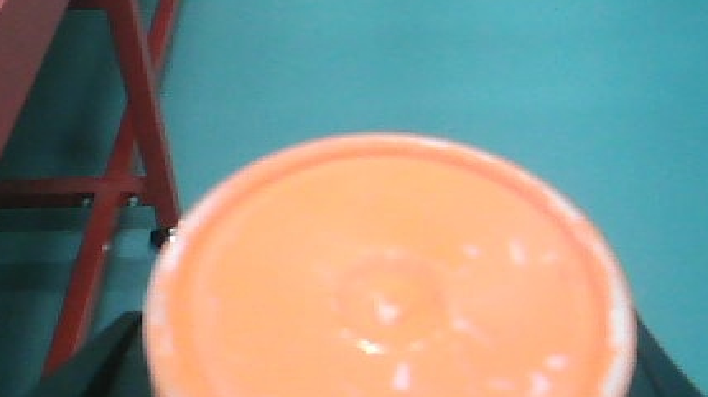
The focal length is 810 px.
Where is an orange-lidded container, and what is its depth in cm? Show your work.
Position in the image: (392, 330)
Edge pixels: (147, 347), (633, 347)
Span in pixels = 633 - 147 = 486 px
Physical span ≈ 5.0 cm
Depth = focal length * physical span / span in pixels = 810 * 5.0 / 486 = 8.3 cm
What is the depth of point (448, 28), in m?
2.02
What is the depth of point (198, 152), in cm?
169.3
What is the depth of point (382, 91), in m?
1.84
